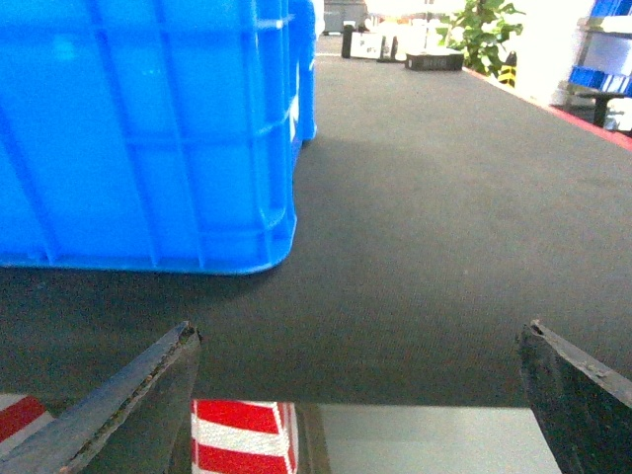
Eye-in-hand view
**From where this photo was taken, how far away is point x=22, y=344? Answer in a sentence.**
From the lens, point x=22, y=344 is about 8.3 inches away.

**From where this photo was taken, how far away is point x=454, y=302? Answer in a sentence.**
From the lens, point x=454, y=302 is about 9.3 inches away.

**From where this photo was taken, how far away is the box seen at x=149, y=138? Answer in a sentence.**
From the lens, the box seen at x=149, y=138 is about 7.8 inches away.

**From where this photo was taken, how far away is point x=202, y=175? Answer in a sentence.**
From the lens, point x=202, y=175 is about 8.2 inches away.

